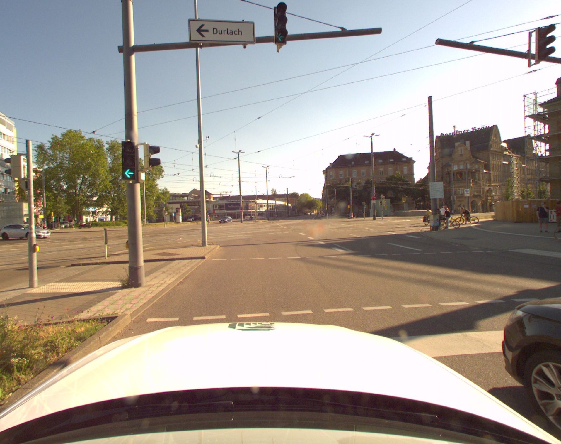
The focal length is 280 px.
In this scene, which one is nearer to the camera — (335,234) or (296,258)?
(296,258)

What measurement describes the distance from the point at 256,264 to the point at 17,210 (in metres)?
42.7

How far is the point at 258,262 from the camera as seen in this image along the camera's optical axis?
9530mm

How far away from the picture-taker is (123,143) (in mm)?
5602

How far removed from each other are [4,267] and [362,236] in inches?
733

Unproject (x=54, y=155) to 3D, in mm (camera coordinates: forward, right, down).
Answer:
(49561, -43463, -12576)

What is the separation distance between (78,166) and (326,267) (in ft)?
188

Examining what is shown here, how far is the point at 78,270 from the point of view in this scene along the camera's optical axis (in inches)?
324

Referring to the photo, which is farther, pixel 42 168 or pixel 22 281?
pixel 42 168

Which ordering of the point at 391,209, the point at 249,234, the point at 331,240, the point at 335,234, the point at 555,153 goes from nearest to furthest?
the point at 331,240 < the point at 335,234 < the point at 249,234 < the point at 555,153 < the point at 391,209

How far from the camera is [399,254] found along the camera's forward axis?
37.7 ft

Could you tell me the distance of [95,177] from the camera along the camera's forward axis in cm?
5178

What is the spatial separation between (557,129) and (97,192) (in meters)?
67.6

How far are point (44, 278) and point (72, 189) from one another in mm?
55009

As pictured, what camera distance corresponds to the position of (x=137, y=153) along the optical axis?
5.94 meters

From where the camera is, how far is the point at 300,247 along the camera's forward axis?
47.0 feet

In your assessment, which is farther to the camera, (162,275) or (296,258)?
(296,258)

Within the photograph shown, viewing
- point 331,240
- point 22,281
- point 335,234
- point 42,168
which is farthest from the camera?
point 42,168

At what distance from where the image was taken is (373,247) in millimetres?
13906

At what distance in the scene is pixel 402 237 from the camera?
18955 mm

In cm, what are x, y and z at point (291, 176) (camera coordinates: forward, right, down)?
(3160, 107, -492)

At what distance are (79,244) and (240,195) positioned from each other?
37.9m

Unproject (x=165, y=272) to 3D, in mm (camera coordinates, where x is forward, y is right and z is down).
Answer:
(7593, -3195, 1376)
